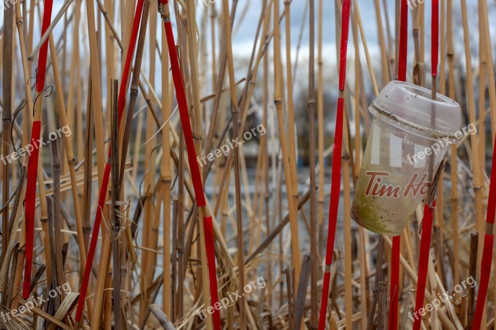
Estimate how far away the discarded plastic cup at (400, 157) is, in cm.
118.9
